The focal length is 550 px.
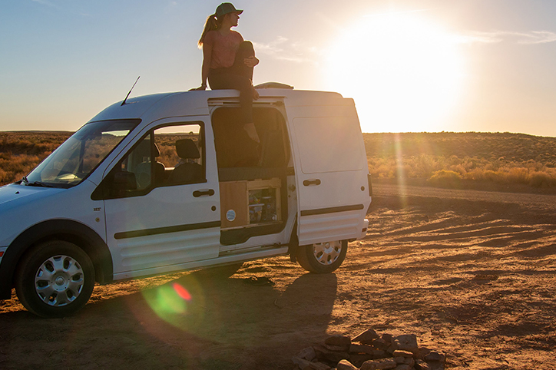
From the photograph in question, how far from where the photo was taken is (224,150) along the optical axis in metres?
7.72

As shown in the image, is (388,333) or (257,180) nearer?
(388,333)

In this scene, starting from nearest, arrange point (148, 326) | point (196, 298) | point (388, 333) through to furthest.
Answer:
point (388, 333), point (148, 326), point (196, 298)

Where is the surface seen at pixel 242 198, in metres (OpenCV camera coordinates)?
(-0.48, 0.18, 7.41)

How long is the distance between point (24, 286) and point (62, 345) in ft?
2.88

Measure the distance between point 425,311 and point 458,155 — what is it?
48367 millimetres

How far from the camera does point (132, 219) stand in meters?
6.21

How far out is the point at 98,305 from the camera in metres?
6.60

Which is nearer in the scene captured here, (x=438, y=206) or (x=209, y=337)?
(x=209, y=337)

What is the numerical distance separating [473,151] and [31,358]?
5689 cm

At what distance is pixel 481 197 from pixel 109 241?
43.2 ft

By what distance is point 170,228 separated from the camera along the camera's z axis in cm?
644

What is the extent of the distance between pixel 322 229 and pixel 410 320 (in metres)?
2.23

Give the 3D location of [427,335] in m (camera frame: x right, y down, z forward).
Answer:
(1.45, 1.47, 5.40)

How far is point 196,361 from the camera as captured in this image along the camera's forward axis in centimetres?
477

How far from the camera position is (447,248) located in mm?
10083

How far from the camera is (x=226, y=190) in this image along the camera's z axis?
23.8ft

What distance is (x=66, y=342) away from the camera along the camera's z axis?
524 centimetres

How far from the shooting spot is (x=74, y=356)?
193 inches

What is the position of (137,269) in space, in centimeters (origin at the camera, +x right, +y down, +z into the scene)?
(-159, 95, 628)

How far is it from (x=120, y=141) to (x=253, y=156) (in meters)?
2.07

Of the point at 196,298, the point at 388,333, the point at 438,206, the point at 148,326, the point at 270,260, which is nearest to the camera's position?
the point at 388,333
